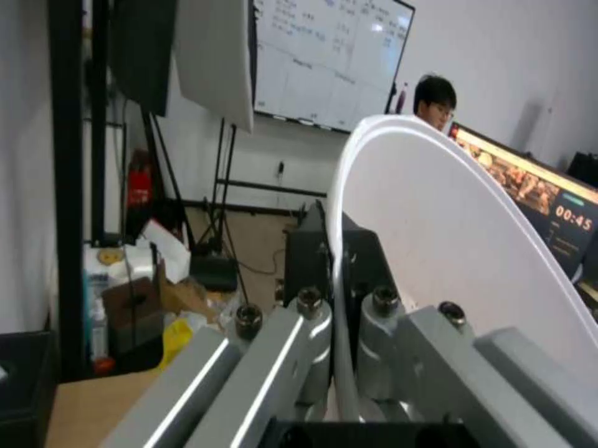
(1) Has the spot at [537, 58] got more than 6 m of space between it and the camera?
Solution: No.
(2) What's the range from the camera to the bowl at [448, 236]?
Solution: 0.23 m.
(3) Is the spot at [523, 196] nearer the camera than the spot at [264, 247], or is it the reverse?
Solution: The spot at [523, 196].
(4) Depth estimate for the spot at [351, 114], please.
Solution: 2.92 m.
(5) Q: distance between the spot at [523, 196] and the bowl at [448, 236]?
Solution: 1.32 m.
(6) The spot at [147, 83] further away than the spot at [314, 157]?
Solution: No.
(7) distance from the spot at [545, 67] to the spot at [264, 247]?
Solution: 3.92 m.
